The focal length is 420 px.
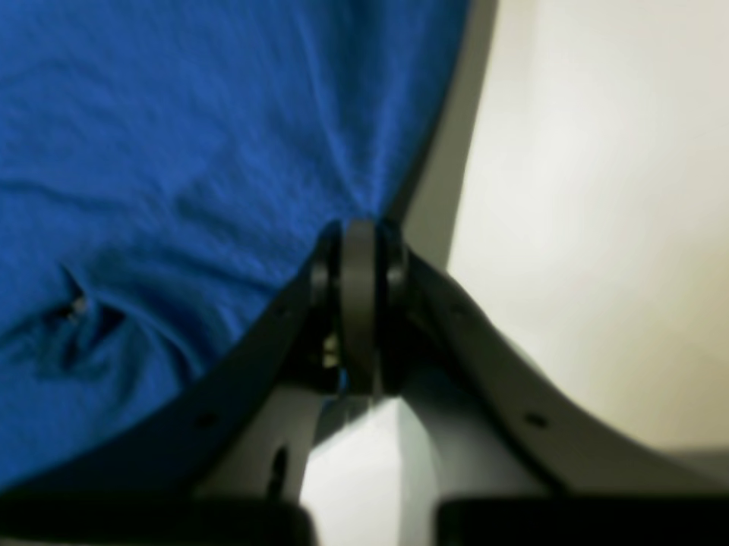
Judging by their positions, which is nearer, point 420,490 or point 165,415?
point 165,415

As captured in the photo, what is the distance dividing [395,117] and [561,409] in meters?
0.109

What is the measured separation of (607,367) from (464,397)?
0.242 ft

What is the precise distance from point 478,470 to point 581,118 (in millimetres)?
112

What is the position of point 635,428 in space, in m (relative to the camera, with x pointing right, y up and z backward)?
(0.076, -0.044, -0.111)

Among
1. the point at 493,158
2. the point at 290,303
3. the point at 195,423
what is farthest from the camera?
the point at 493,158

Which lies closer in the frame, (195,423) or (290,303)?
(195,423)

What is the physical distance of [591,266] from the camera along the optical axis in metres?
0.121

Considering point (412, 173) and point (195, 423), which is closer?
point (195, 423)

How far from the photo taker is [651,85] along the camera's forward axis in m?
0.116

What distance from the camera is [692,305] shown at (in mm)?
107

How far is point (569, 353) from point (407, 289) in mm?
64

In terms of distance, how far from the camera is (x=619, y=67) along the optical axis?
0.121m

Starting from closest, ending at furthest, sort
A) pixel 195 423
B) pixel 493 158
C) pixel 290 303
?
pixel 195 423 < pixel 290 303 < pixel 493 158

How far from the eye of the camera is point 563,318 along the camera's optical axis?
0.405ft

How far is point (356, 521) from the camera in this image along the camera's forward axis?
0.152 m

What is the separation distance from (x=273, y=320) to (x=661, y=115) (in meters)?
0.121

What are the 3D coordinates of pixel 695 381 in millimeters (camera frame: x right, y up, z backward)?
(89, -29, -106)

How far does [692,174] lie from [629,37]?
0.046 meters

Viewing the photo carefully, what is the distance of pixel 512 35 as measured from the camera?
0.138m

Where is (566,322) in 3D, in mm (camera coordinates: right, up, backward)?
(62, -15, -123)

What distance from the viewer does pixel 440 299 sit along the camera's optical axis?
0.281 ft

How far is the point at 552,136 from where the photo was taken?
12.9cm
